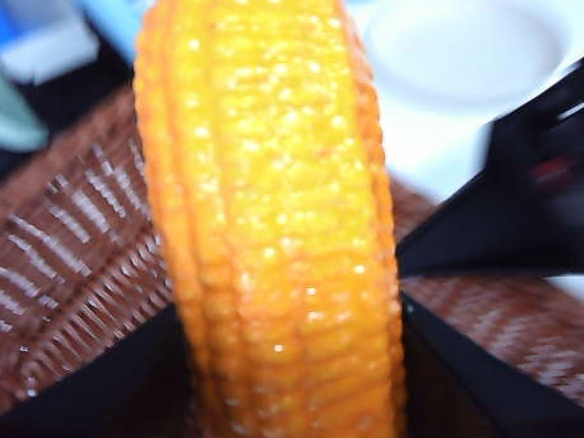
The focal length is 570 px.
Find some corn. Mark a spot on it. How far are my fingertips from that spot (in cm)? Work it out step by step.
Where the fingertips would meet: pixel (293, 310), depth ≈ 13.3 cm
Corn: pixel (273, 219), depth ≈ 9.5 cm
Forward = object depth − fingertip depth = 9.5 − 13.3 = -3.8 cm
Right of the fingertips ≈ -0.3 cm
Down from the fingertips ≈ -2.3 cm
Distance = √(forward² + right² + down²) = √((-3.8)² + (-0.3)² + (-2.3)²) = 4.5 cm
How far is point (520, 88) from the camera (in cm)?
57.4
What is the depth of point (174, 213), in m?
0.10
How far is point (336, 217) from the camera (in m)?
0.10
